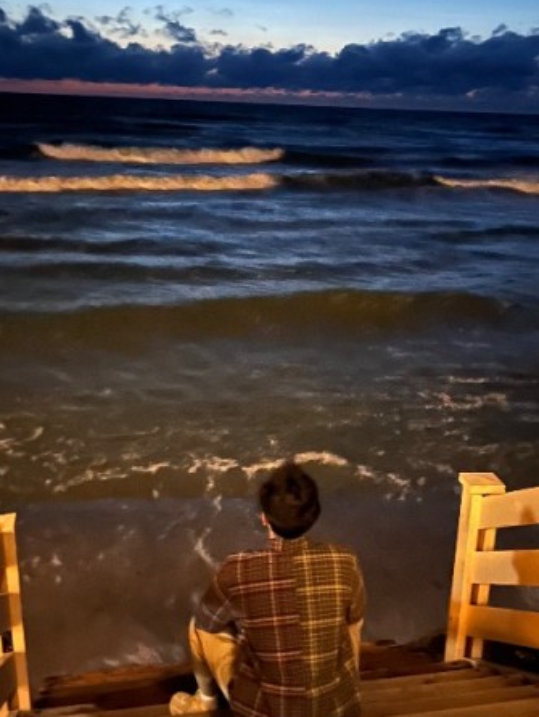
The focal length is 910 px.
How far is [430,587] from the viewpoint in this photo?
6.44 metres

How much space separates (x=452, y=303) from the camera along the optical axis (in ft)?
48.4

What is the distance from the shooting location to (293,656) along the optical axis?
313 cm

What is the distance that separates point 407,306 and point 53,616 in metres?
9.47

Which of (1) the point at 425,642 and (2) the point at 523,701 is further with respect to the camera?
(1) the point at 425,642

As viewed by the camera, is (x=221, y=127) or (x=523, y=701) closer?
(x=523, y=701)

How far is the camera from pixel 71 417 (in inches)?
375

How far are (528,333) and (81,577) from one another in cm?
855

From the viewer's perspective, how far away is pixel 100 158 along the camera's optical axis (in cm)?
3608

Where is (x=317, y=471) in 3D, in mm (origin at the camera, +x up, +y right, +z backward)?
(-1003, 438, -8240)

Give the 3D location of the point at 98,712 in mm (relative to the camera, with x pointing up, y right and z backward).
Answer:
(-1506, -720, -4126)

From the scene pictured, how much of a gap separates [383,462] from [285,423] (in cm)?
133

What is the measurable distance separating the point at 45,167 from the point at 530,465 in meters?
27.5

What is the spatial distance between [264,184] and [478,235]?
11.5 metres

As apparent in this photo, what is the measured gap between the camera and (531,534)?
7254 millimetres

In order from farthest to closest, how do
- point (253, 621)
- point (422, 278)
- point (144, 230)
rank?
point (144, 230) > point (422, 278) > point (253, 621)

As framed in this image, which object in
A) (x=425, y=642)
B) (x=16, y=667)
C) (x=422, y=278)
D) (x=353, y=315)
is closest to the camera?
(x=16, y=667)

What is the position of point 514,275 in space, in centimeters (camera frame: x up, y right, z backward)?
(163, 482, -1754)

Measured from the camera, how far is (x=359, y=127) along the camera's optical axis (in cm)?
5778

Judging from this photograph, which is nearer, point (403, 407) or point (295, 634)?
point (295, 634)

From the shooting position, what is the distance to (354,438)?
29.5 feet

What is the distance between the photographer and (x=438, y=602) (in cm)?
628

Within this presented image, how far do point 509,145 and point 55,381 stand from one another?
1761 inches
